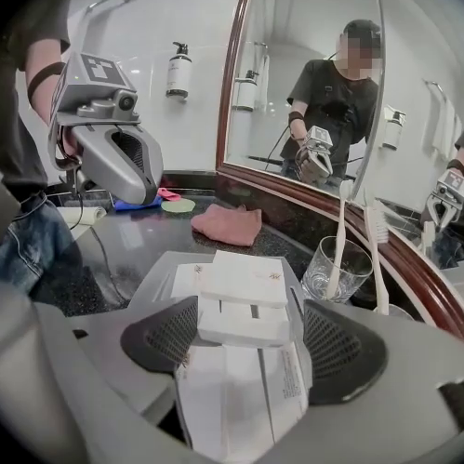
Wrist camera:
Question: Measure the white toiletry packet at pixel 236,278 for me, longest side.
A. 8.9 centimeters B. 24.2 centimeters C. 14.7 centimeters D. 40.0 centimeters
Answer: A

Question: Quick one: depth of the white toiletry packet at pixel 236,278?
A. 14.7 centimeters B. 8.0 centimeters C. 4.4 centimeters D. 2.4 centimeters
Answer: A

